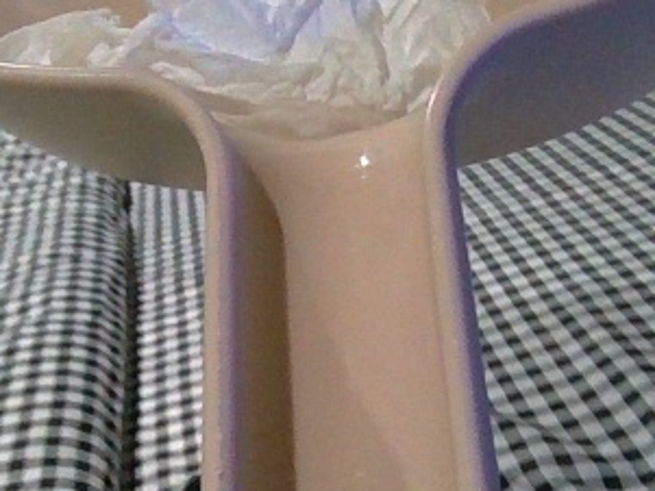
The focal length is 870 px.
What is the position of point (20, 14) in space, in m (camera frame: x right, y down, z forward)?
(-0.073, -0.055, 0.205)

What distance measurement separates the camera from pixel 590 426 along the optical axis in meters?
0.553

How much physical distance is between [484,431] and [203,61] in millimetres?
92

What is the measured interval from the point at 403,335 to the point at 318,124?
1.97 inches

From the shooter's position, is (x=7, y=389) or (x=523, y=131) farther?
(x=7, y=389)

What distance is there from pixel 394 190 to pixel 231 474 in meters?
0.043

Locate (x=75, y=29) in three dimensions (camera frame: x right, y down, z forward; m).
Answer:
(-0.051, -0.044, 0.176)

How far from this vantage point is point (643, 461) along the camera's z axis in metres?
0.517

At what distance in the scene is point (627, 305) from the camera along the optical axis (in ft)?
2.179

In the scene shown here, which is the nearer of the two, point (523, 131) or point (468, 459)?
point (468, 459)

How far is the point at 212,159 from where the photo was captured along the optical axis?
0.334 feet

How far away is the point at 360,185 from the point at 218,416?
39mm

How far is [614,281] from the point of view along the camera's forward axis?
27.55 inches

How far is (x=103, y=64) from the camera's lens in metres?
0.166

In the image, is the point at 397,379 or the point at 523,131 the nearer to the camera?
the point at 397,379

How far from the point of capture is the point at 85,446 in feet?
1.798

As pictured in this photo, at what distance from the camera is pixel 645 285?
68.3cm

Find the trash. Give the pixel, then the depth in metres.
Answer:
(290, 9), 0.155 metres
